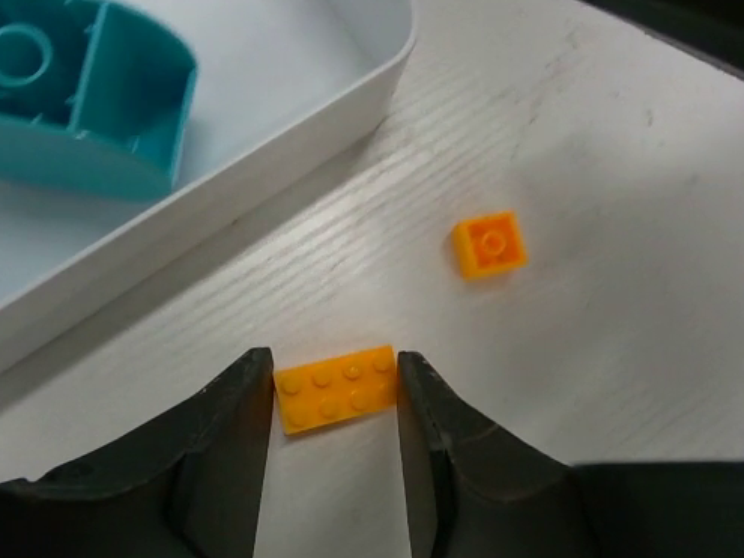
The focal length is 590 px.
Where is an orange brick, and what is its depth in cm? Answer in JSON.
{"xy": [341, 388], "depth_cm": 15.1}
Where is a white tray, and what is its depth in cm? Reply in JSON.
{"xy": [295, 20], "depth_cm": 17.2}
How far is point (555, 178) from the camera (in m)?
0.178
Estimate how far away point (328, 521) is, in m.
0.153
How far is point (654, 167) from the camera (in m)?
0.184
